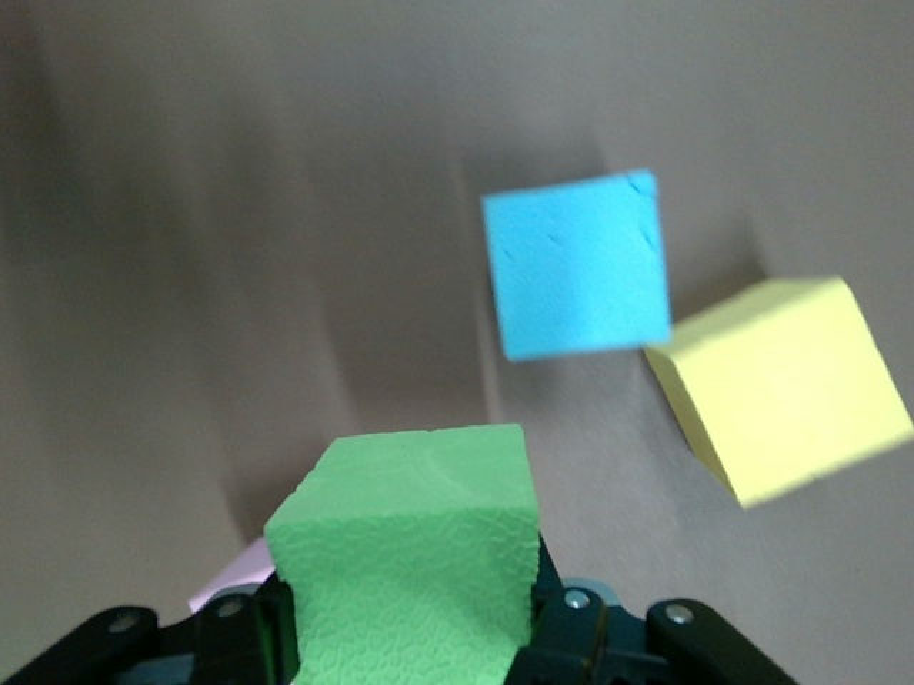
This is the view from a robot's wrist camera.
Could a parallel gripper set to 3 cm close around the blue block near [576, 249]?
No.
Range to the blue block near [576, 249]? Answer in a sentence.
That's 19.4 cm.
